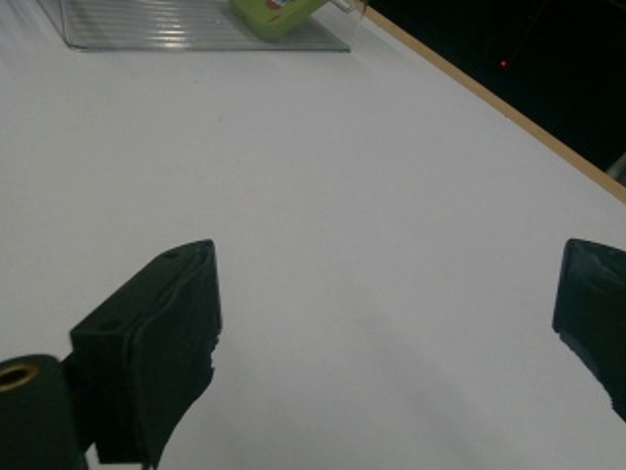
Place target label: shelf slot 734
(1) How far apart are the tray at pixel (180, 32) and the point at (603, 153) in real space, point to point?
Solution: 161.0 centimetres
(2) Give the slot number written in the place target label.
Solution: The slot number is 734.
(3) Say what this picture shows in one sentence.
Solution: It shows dark gripper fingers over a white table, with a green object on a clear ribbed tray at the top edge.
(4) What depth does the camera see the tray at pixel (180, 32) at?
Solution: 34.5 centimetres
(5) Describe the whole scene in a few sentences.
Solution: A mostly bare white tabletop fills the view, with two dark gripper fingers reaching in from the lower left and right. At the top, a clear ribbed tray holds a green object with a bit of red and white on it. A light wooden edge runs along the right side of the table, with a dark area and a small red light beyond it.
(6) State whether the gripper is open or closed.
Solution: The gripper is open.
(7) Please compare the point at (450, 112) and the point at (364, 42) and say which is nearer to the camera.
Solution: The point at (450, 112)
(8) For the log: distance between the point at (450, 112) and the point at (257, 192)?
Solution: 24.2 centimetres
